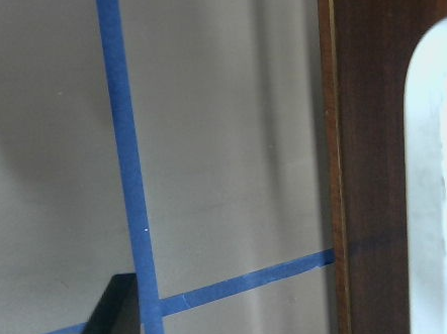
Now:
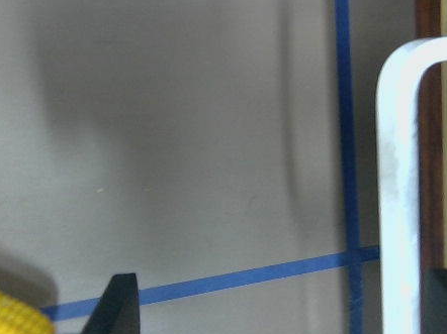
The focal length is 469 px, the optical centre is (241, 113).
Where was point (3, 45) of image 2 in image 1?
out of view
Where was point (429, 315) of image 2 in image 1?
on the gripper
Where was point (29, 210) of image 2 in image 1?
out of view
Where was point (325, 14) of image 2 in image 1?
out of view
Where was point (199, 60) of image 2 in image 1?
out of view
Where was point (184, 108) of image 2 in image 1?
out of view
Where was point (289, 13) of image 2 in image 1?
out of view
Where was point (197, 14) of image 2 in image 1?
out of view
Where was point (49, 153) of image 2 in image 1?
out of view
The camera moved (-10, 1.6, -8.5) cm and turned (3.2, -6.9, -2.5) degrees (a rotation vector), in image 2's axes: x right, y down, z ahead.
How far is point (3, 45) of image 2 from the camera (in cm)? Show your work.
Match in image 1: out of view, so can't triangulate
Estimated depth ≈ 25.9 cm
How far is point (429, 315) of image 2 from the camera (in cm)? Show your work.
Match in image 1: it moves with the camera, so can't triangulate
Estimated depth ≈ 14.2 cm
